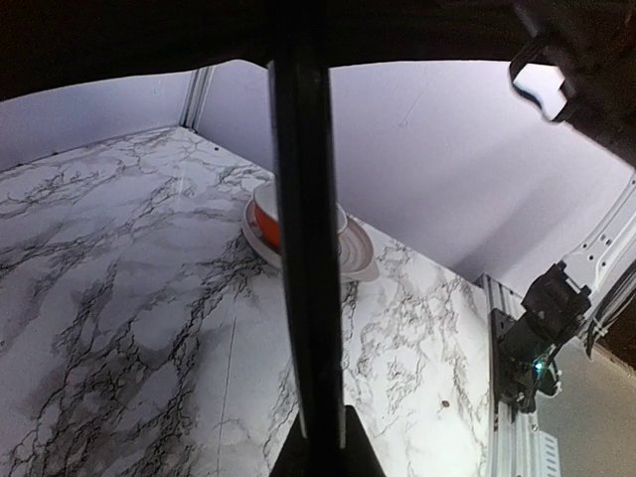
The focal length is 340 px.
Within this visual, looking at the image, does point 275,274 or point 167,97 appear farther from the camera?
point 167,97

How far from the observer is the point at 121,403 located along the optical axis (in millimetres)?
198

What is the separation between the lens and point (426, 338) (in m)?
0.390

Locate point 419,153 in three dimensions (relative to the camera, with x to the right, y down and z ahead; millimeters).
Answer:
(172, -164, 571)

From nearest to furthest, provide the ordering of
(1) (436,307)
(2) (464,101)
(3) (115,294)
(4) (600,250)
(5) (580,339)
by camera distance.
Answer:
(3) (115,294)
(4) (600,250)
(1) (436,307)
(2) (464,101)
(5) (580,339)

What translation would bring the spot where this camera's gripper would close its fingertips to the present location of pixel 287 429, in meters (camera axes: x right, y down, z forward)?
(-0.030, 0.093, 0.144)

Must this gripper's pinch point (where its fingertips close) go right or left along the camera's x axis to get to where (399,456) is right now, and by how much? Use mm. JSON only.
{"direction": "right", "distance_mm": 65}

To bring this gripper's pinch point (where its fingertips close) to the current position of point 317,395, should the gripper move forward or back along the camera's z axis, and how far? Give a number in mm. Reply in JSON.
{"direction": "back", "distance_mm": 39}

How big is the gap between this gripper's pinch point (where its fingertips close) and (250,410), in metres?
0.177

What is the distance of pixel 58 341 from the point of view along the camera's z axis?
20.8 centimetres

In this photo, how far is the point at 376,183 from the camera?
2.041 ft

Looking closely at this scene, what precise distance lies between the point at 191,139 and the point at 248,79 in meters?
0.175

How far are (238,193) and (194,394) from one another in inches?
13.43

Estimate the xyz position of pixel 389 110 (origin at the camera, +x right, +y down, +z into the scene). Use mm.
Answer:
(116, -240, 559)

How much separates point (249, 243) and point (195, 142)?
13.31 inches

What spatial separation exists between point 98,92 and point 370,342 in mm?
590

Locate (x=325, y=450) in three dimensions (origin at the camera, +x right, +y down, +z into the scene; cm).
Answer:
(0.0, 4.5, 6.4)

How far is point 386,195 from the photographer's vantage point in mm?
626

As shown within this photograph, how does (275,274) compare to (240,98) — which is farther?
(240,98)

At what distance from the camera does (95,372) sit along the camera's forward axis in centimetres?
20.7

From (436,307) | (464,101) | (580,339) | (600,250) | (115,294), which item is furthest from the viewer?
(580,339)

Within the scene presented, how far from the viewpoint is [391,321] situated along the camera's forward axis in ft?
1.289

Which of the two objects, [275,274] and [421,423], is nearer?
[421,423]

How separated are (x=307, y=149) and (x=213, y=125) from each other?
76.1 cm

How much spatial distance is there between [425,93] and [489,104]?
113mm

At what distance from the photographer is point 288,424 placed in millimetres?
241

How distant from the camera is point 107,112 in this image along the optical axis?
0.499 m
